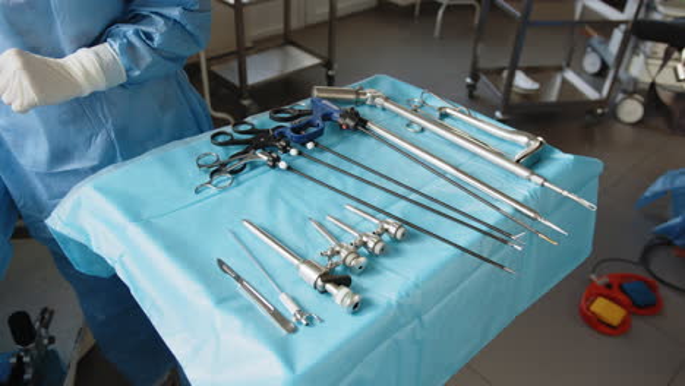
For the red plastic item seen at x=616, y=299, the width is 0.2m.
